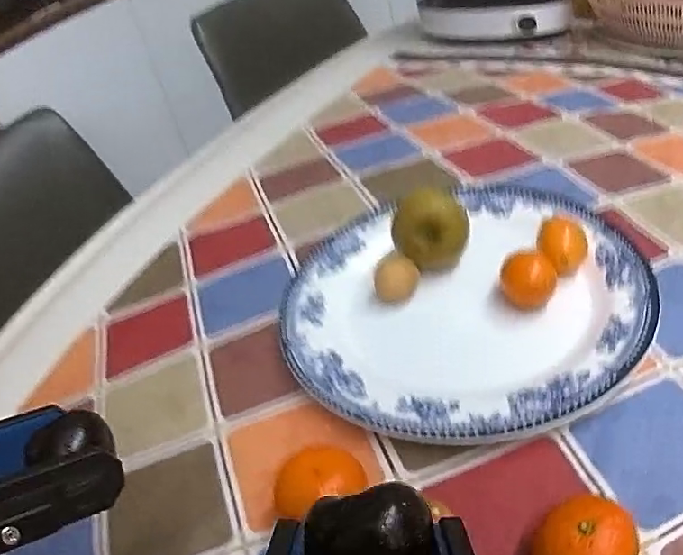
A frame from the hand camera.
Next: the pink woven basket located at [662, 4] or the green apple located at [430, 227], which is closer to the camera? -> the green apple
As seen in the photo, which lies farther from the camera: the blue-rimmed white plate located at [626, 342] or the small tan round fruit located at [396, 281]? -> the small tan round fruit
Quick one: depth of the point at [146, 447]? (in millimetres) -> 289 millimetres
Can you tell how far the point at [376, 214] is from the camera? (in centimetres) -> 39.7 centimetres
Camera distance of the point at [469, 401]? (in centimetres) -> 25.2 centimetres
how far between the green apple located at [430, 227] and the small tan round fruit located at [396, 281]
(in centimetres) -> 3.9 centimetres
